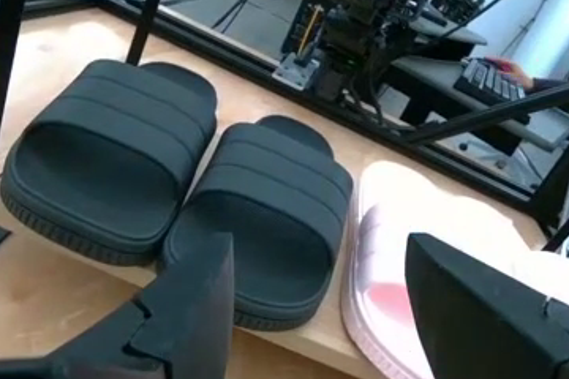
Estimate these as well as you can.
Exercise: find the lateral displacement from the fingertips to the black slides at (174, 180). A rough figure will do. Close to 0.07 metres left.
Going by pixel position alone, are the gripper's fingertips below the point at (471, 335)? No.
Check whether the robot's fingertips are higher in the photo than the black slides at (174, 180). No.
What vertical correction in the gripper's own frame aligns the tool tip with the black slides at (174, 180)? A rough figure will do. The gripper should go 0.05 metres down.
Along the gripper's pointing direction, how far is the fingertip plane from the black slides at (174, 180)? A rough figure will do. 0.16 metres in the pointing direction.
